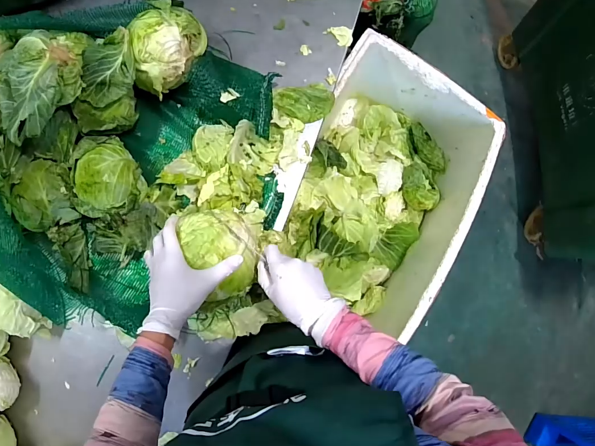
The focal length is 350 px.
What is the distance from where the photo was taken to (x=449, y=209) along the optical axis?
84.1 cm

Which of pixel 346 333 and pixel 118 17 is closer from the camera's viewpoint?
pixel 346 333

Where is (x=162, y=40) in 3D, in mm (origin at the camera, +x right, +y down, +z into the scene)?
(-208, -300, 481)

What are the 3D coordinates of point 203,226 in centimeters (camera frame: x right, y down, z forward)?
(-12.6, 0.4, 45.6)

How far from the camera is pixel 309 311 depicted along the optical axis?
0.425 meters

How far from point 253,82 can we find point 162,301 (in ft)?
1.297

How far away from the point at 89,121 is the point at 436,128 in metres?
0.916

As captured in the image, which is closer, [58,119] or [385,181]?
[58,119]

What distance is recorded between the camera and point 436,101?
857mm

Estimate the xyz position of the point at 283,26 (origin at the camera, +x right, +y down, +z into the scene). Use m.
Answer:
(-0.014, -0.399, 0.635)

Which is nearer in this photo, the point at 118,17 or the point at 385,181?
the point at 118,17

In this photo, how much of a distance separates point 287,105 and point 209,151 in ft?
0.555

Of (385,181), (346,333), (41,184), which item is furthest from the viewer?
(385,181)

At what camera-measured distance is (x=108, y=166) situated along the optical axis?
476 mm

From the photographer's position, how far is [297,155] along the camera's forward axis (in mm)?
610

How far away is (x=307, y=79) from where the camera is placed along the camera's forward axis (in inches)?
24.93

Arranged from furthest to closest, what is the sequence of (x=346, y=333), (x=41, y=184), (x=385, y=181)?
(x=385, y=181) > (x=41, y=184) > (x=346, y=333)

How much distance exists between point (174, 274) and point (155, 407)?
17.3 centimetres

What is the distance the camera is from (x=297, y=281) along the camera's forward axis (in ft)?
1.457

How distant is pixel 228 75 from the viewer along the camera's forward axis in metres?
0.578

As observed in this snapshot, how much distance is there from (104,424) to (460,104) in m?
0.967

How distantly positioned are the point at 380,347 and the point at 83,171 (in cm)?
50.6

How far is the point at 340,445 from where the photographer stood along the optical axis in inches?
8.39
